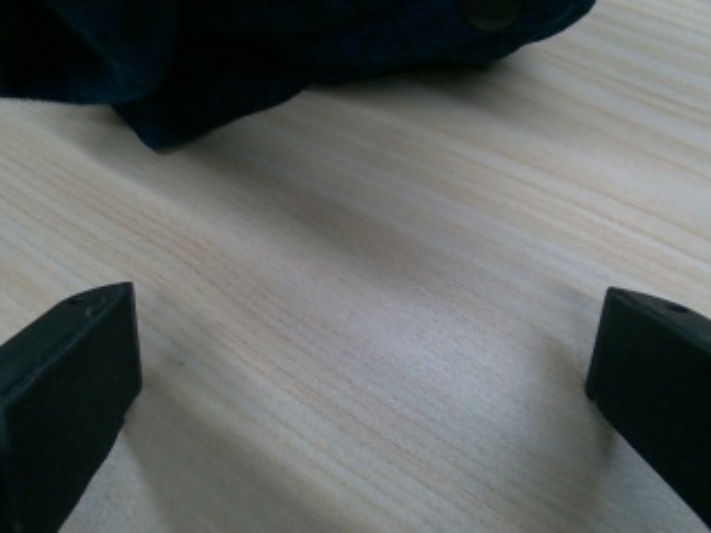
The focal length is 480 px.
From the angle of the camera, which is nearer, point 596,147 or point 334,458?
point 334,458

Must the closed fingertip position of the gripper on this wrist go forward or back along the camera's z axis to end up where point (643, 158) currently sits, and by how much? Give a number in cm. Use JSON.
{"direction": "forward", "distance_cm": 2.1}

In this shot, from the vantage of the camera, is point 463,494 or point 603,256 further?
point 603,256

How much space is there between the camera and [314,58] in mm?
132

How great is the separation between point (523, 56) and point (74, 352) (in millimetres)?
145

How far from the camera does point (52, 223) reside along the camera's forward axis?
112mm

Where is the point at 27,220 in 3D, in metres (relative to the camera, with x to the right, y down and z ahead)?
(-0.080, -0.011, 0.112)

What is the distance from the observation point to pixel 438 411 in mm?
100

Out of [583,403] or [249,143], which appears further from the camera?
[249,143]

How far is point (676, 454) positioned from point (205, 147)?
11.7 cm

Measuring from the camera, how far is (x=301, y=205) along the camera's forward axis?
119mm

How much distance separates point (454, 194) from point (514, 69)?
0.165 ft

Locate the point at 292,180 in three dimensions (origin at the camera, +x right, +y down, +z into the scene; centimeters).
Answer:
(-1.6, -2.2, 12.3)

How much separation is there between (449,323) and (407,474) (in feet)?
0.108

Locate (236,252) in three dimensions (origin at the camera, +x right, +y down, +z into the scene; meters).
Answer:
(-0.028, -0.003, 0.112)

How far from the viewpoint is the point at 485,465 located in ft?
0.316

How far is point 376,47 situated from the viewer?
4.90 inches

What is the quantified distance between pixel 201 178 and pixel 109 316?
0.200 ft

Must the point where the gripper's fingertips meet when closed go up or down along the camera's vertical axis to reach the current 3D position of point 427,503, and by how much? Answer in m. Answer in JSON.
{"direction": "down", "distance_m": 0.038}

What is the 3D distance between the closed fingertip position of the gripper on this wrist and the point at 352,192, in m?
0.027

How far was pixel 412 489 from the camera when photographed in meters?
0.093

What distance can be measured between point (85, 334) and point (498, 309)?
8.4 cm

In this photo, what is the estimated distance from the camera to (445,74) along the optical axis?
0.471 ft

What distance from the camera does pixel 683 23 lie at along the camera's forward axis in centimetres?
16.0

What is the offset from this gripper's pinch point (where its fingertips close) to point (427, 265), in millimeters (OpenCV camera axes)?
(17, -7, 2)
